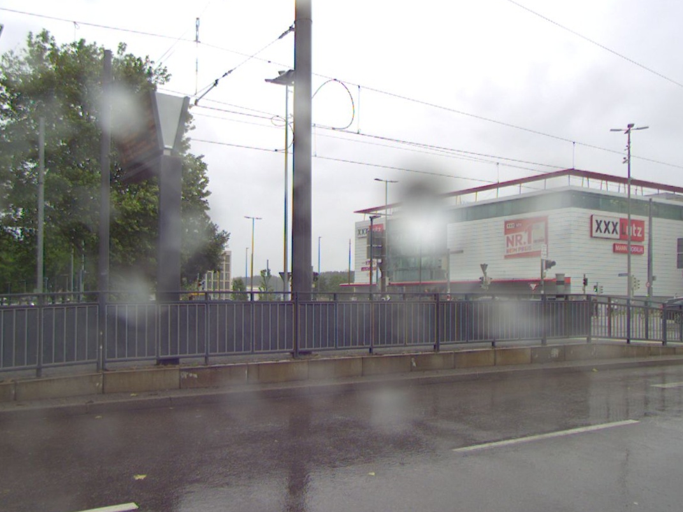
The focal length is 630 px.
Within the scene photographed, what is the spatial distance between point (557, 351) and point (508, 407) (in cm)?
167

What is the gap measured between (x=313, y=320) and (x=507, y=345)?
4.20m

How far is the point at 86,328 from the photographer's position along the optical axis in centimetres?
748

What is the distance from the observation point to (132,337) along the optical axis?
25.4 ft

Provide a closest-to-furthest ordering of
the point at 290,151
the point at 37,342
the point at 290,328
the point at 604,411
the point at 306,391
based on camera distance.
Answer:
the point at 37,342 → the point at 306,391 → the point at 290,328 → the point at 290,151 → the point at 604,411

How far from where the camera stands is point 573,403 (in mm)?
13019

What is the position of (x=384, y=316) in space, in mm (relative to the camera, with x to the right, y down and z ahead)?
(686, 949, 10257)

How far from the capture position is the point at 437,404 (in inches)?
420

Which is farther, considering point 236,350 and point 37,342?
point 236,350

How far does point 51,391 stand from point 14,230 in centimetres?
3274

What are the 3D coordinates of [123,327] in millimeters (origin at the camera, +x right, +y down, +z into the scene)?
(-2761, 861, 7707)

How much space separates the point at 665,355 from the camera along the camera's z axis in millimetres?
14043

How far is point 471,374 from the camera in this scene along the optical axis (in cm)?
1047

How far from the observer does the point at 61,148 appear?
38311mm

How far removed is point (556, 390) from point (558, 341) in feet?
3.07

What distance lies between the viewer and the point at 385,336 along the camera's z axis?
1018 cm

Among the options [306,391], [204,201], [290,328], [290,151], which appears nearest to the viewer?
[306,391]

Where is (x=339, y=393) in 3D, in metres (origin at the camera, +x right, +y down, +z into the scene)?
(-0.04, 1.89, 8.92)

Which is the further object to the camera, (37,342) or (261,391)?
(261,391)

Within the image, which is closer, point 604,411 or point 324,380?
point 324,380

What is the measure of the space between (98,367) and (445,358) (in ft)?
19.2

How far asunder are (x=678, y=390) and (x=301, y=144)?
11765 mm

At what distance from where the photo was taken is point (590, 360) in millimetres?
12356
